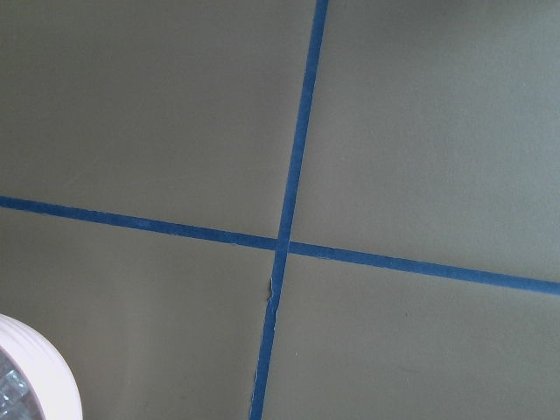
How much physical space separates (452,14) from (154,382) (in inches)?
15.84

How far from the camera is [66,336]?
1.146 ft

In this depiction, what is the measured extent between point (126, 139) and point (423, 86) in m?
0.26

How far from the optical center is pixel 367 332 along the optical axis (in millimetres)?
335

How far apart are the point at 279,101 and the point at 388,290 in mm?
184

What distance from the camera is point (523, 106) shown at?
1.102 ft

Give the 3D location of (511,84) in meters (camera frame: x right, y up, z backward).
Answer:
(0.192, 0.104, -0.337)

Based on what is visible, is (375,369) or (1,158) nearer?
(375,369)

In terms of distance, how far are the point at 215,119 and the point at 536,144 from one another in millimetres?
270

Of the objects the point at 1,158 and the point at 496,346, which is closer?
the point at 496,346

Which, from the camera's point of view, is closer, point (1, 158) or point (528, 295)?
point (528, 295)

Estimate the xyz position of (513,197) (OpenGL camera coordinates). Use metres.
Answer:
(0.191, 0.009, -0.333)

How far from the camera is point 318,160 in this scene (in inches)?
13.53

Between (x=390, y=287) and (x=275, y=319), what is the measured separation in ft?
0.33

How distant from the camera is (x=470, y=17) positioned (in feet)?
1.12

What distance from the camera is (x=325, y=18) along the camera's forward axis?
349 millimetres

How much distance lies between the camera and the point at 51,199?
356 mm

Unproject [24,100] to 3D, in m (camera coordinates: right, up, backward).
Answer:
(-0.230, 0.097, -0.361)

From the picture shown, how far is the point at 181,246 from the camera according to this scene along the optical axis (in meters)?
0.35

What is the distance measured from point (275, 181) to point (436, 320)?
0.577 ft

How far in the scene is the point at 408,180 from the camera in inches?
13.33
